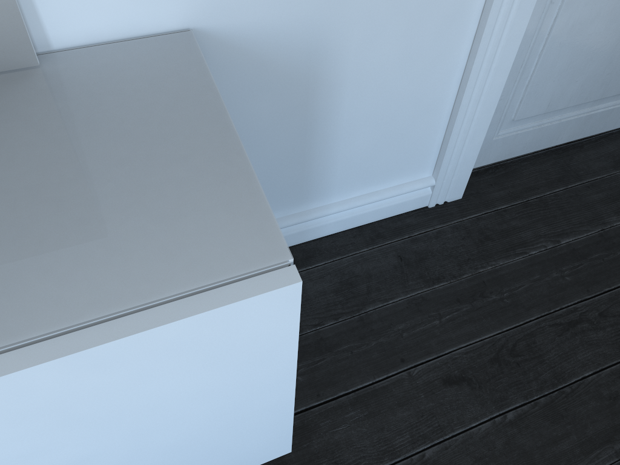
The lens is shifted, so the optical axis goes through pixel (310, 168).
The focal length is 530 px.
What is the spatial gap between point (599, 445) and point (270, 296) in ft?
3.35

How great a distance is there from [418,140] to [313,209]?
342mm

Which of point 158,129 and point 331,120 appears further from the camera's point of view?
point 158,129

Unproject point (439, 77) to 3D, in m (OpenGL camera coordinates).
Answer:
(0.31, 0.22, -1.30)

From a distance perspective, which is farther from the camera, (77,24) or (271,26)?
(271,26)

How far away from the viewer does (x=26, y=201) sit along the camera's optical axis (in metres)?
8.79

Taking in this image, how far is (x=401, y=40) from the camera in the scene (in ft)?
3.83

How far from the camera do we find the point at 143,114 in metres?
9.93

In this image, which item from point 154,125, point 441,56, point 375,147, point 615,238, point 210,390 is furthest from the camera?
point 154,125

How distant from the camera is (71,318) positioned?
8.80 meters

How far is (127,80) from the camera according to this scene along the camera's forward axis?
32.0ft

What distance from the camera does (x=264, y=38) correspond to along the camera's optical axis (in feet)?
3.39

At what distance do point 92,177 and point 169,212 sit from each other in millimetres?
1482

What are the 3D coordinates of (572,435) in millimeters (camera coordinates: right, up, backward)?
(590, -599, -1198)

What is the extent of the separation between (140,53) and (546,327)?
958 cm

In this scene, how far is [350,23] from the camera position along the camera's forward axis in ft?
3.56

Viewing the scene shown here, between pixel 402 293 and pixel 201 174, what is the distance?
9194 mm

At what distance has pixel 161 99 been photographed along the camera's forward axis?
33.1 feet

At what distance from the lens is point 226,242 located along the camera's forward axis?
1023cm

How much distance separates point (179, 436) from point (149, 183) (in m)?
9.56

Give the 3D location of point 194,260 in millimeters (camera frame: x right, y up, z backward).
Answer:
(-2166, -1702, -9962)

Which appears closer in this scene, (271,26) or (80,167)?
(271,26)

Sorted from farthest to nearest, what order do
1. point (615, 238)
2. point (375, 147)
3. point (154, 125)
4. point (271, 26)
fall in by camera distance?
point (154, 125)
point (615, 238)
point (375, 147)
point (271, 26)
